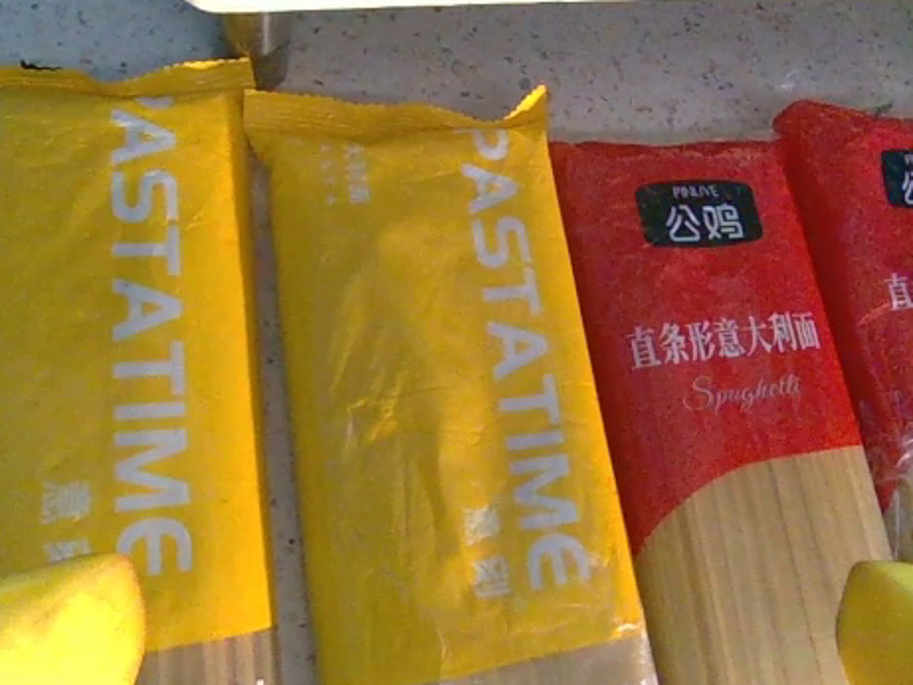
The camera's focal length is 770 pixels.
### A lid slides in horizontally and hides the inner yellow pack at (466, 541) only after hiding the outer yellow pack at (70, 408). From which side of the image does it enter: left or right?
left

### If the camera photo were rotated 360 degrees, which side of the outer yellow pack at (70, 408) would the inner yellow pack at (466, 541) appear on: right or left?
right

